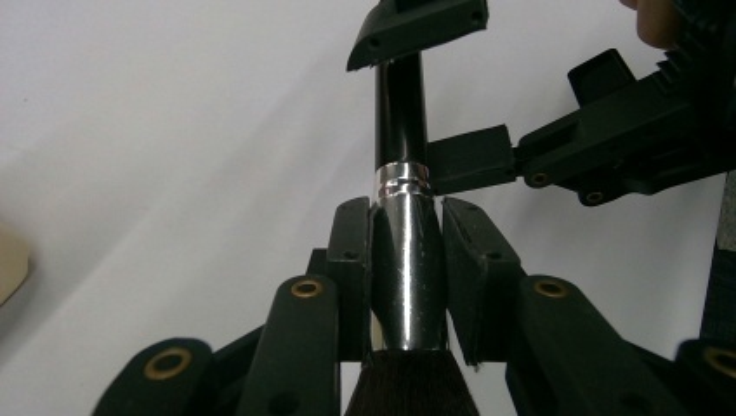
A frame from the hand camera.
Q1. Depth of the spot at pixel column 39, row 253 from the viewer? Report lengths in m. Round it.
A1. I'd say 0.19 m.

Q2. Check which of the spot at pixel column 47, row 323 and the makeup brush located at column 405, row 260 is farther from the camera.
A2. The spot at pixel column 47, row 323 is the more distant one.

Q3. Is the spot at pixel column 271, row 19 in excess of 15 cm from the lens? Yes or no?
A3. yes

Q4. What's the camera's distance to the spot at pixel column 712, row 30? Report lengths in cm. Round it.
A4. It's roughly 11 cm from the lens.

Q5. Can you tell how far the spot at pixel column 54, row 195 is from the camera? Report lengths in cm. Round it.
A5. I'd say 21 cm.

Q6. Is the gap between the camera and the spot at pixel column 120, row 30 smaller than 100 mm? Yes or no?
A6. no

